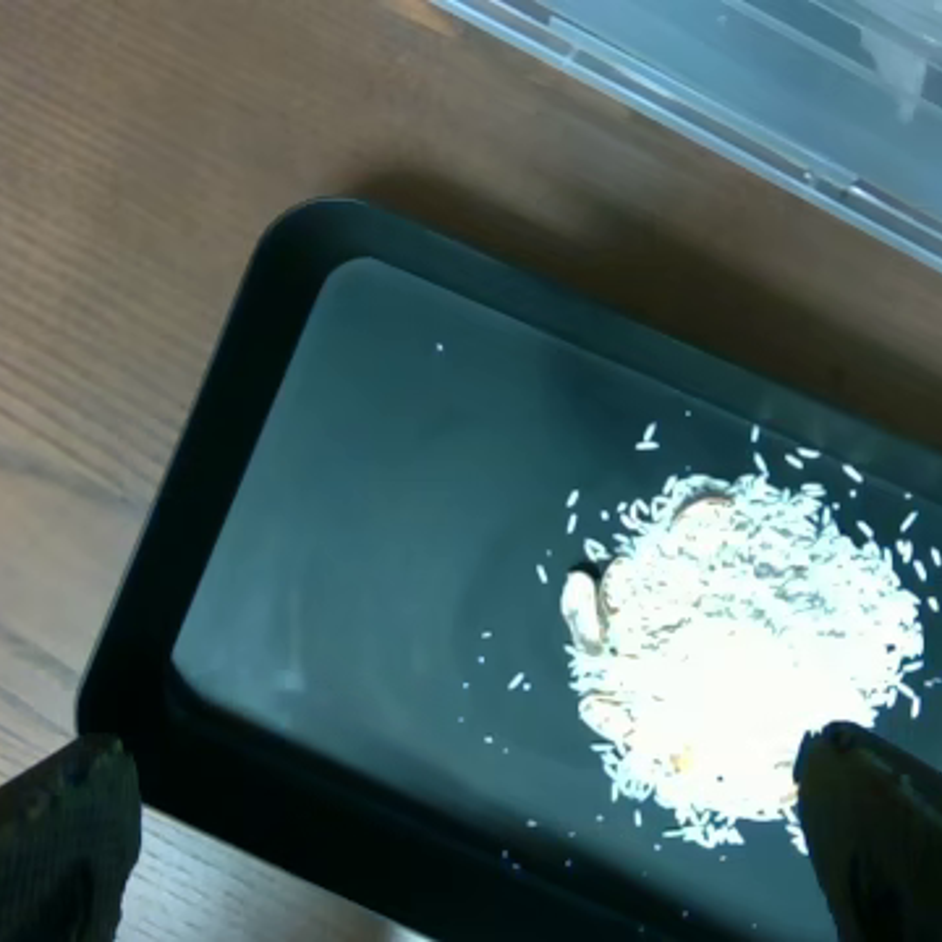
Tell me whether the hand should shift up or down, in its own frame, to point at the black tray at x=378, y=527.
down
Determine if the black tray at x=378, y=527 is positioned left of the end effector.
yes
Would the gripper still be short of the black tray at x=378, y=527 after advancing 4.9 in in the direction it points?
yes
